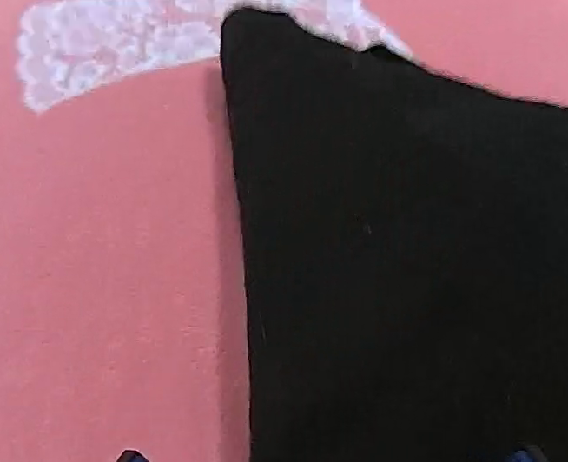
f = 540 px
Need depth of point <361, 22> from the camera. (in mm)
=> around 275mm
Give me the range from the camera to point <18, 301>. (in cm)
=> around 18.0cm
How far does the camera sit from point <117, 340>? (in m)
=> around 0.178m
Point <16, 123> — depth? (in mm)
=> around 217mm
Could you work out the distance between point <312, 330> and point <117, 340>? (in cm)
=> around 6.8cm
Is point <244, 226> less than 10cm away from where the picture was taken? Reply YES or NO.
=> NO
